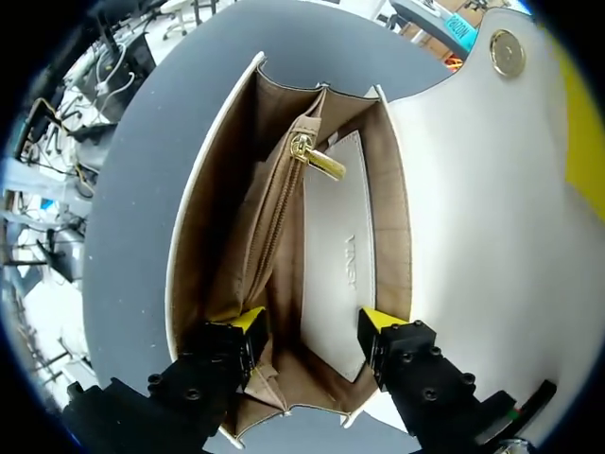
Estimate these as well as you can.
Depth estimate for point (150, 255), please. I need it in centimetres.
14.9 cm from the camera.
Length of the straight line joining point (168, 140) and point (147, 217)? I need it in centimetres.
roughly 8.6 cm
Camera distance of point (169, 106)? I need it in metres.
It's 0.156 m away.
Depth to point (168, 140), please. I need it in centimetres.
Point (168, 140) sits about 15.7 cm away.
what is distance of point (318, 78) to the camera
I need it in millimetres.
About 204 mm.
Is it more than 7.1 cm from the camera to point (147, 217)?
yes
